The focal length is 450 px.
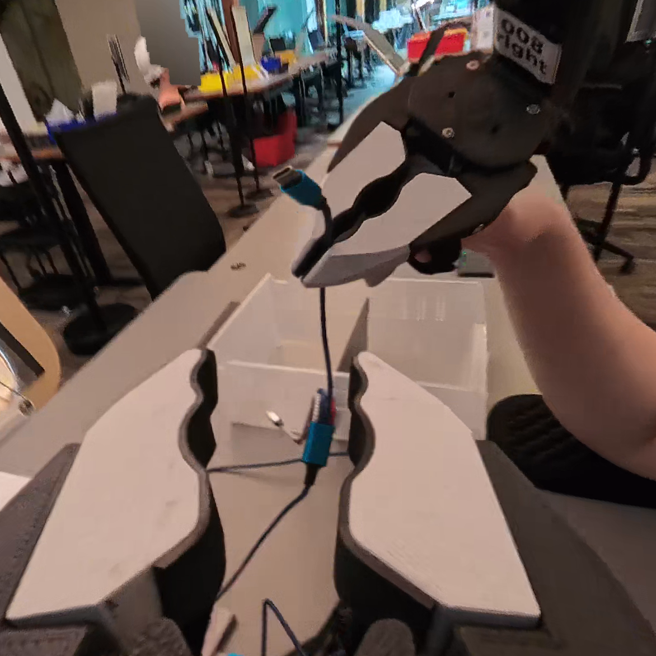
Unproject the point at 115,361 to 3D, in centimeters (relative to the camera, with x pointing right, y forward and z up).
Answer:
(-33.1, 66.6, -5.2)

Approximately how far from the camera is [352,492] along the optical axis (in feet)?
0.256

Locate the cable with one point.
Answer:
(324,343)

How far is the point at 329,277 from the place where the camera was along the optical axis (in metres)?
0.239

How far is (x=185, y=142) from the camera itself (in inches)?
203.22

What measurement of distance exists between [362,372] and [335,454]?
38.5cm

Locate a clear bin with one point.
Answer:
(416, 343)

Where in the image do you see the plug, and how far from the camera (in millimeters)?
[297, 186], 181 millimeters

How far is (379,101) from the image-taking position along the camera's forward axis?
263 millimetres

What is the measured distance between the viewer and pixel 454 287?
58.3 cm

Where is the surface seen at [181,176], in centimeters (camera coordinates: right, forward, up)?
(-40.9, 126.1, 40.6)

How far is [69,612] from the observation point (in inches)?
2.15

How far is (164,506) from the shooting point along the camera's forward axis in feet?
0.237

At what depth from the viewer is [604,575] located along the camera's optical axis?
6.7 centimetres

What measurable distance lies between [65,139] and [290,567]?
0.903 metres
